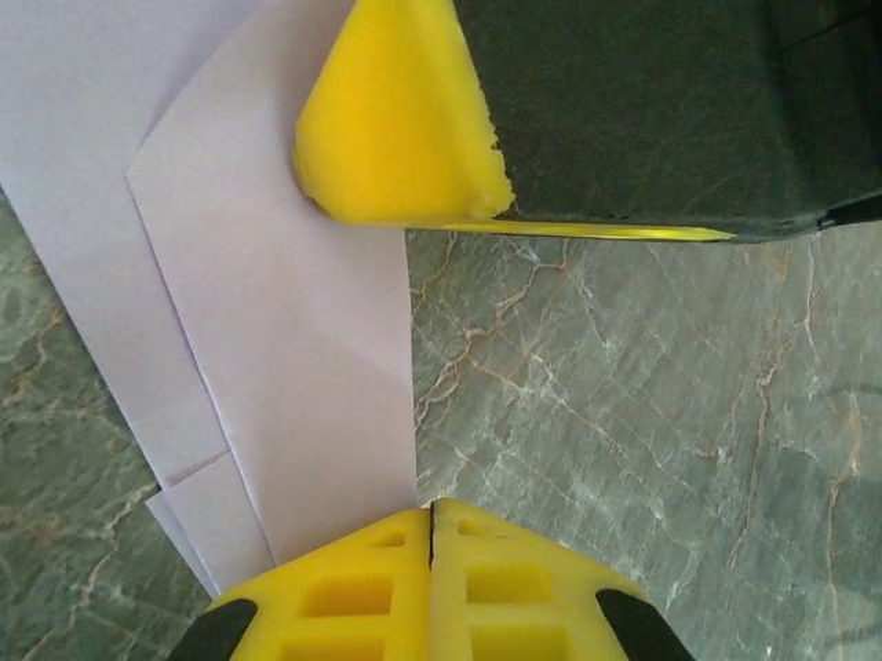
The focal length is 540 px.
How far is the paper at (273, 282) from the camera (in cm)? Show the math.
Physical size ≈ 4.0 cm
Edges: (175, 304), (404, 253)
Size in the image = √((404 - 175)² + (304 - 253)²) = 235 px
Depth = focal length × physical size / size in the image = 540 × 4.0 / 235 = 9.2 cm
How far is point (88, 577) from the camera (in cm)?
6.8
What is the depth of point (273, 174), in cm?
8.7
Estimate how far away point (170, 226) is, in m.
0.077
